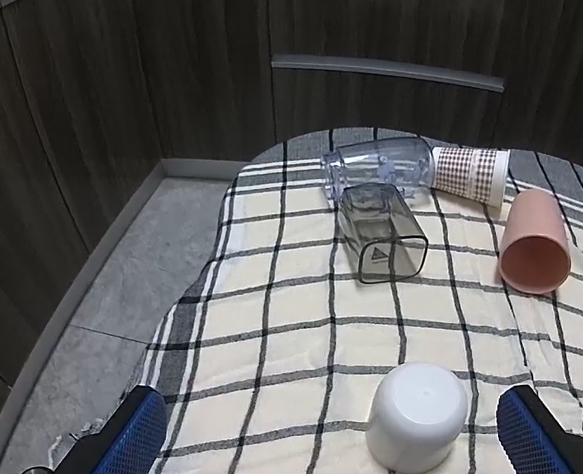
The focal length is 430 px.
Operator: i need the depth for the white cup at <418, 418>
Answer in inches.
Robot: 9
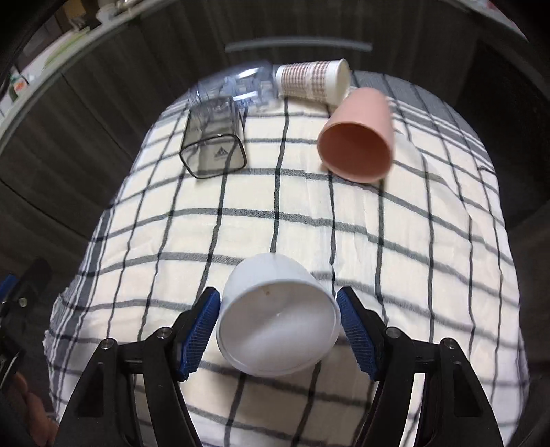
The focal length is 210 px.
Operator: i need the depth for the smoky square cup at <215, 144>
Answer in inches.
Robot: 8
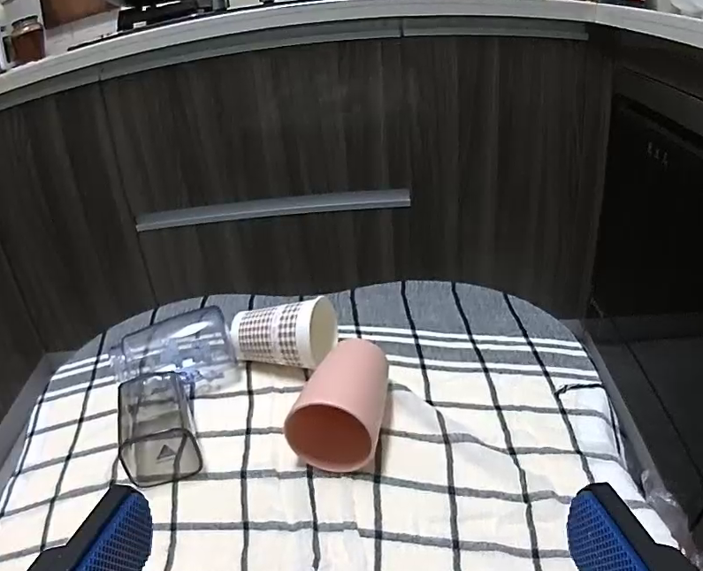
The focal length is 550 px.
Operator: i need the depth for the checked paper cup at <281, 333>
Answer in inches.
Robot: 20
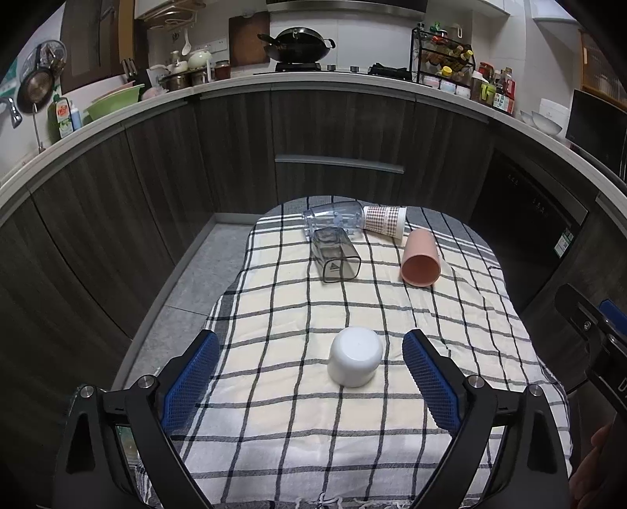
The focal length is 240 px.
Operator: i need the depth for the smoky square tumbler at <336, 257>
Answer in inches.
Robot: 15
